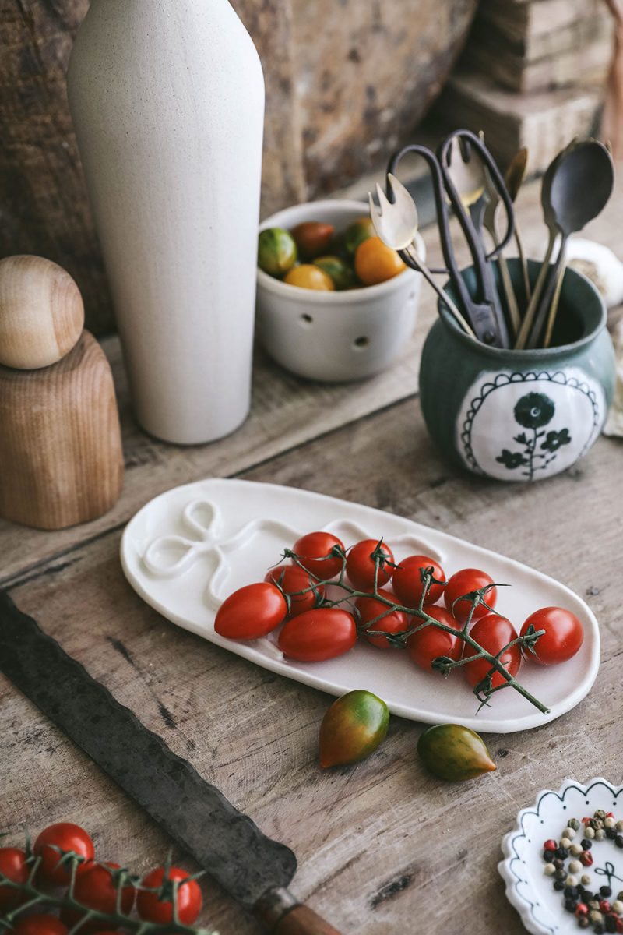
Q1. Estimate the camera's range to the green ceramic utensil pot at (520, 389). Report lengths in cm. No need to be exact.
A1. 81 cm

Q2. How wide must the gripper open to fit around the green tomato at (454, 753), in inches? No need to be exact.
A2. 1 in

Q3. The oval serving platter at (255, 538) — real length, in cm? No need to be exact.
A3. 28 cm

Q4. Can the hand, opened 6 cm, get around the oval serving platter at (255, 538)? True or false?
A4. False

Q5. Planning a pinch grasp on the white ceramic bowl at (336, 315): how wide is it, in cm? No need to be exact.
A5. 12 cm

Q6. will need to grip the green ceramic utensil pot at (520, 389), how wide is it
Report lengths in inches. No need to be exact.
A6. 5 in

